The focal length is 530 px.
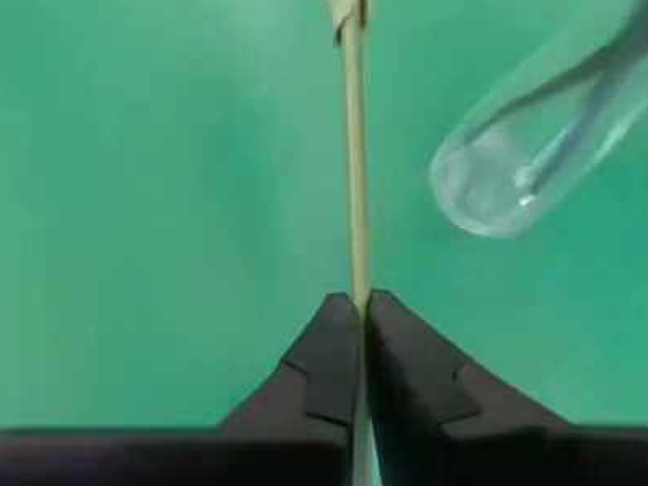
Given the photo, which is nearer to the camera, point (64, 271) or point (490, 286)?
point (64, 271)

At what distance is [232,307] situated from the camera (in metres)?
0.225

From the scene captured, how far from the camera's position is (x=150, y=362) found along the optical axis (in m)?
0.214

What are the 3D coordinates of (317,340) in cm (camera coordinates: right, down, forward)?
(-0.1, 1.5, 8.0)

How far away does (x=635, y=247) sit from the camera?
263 mm

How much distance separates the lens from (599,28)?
303 millimetres

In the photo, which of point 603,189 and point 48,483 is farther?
point 603,189

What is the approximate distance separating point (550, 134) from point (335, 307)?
22.5cm

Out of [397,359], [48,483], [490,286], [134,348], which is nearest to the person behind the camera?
[48,483]

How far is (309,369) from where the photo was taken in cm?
7.1

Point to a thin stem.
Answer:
(355, 137)

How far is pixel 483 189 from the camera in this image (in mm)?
261

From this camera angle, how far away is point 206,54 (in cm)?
26.1

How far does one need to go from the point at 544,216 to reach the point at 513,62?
0.088 meters

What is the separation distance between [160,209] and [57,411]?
9.2 centimetres

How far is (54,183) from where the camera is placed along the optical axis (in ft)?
0.757

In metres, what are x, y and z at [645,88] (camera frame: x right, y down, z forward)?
(0.177, -0.085, 0.294)
